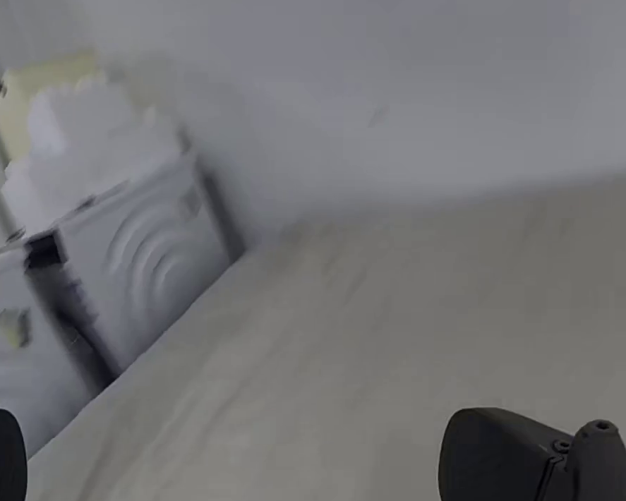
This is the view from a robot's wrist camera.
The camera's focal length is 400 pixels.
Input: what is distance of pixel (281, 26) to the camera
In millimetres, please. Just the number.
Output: 1030
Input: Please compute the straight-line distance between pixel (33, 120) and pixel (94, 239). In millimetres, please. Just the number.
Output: 394
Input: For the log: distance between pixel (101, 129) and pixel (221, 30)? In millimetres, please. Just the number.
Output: 486
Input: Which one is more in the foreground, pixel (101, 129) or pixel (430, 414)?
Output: pixel (430, 414)
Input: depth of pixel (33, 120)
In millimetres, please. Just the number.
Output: 857
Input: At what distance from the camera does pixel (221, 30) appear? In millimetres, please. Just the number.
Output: 1096
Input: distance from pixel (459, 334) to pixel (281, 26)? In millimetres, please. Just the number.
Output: 936
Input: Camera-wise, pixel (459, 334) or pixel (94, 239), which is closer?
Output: pixel (459, 334)
